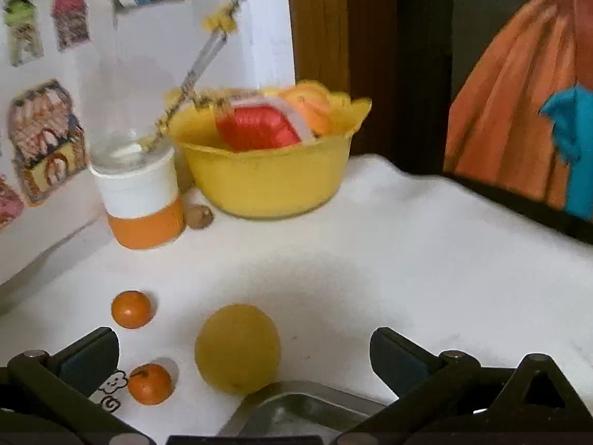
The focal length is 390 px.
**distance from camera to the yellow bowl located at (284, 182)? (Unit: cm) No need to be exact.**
about 35cm

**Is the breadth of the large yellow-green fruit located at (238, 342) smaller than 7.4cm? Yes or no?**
yes

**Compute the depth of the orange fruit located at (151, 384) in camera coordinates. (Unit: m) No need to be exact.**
about 0.23m

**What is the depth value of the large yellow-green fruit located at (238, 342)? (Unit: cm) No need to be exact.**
about 22cm

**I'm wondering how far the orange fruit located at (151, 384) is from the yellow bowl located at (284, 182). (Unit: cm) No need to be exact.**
about 21cm

